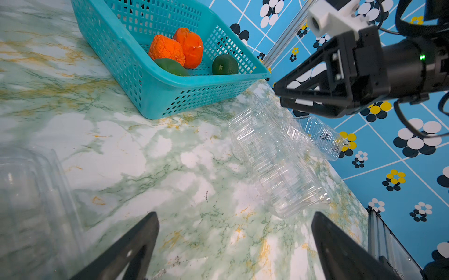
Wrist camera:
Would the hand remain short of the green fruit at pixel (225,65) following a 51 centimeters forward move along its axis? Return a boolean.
false

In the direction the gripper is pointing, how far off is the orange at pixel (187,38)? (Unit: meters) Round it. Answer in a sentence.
The forward distance from the fingertips along the gripper's pointing direction to the orange at pixel (187,38) is 0.33 meters.

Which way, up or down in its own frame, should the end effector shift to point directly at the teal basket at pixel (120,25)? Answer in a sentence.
In the end effector's frame, pointing straight at the teal basket at pixel (120,25) requires the gripper to move up.

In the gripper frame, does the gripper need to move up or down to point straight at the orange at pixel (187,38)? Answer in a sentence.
For pointing at the orange at pixel (187,38), the required vertical shift in the tool frame is up.

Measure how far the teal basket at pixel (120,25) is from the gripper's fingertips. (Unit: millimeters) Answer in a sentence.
Right now, the teal basket at pixel (120,25) is 201 millimeters from the gripper tips.

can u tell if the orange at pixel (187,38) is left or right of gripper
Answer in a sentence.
With respect to the fingers, the orange at pixel (187,38) is located on the left.

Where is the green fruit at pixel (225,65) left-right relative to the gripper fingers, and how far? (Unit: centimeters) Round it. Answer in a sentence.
The TCP must translate sideways to align with the green fruit at pixel (225,65), by 2 centimeters left.

